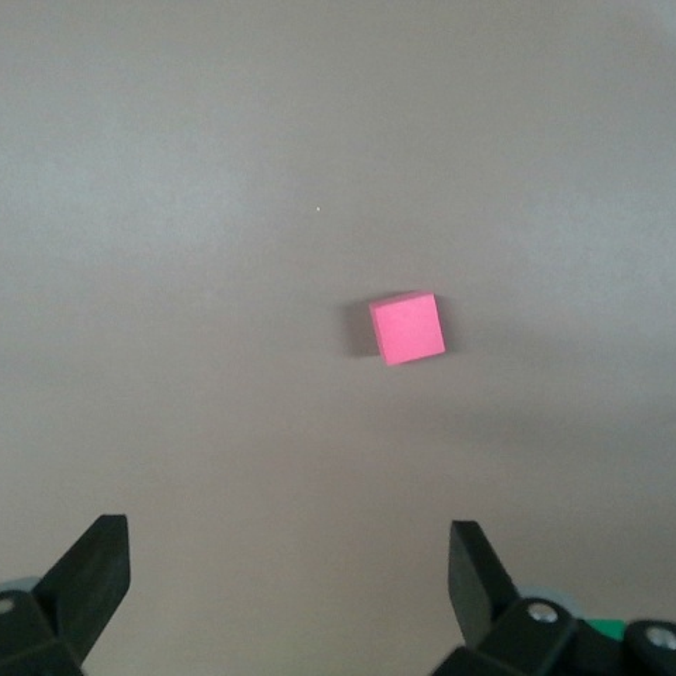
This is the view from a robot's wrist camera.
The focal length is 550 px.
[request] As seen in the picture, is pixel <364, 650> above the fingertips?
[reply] No
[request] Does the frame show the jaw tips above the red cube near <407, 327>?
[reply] No
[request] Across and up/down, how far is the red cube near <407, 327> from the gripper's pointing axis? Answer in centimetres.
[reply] Right: 9.2 cm and up: 4.5 cm
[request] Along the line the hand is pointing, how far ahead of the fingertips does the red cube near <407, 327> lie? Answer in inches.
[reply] 15.0 in
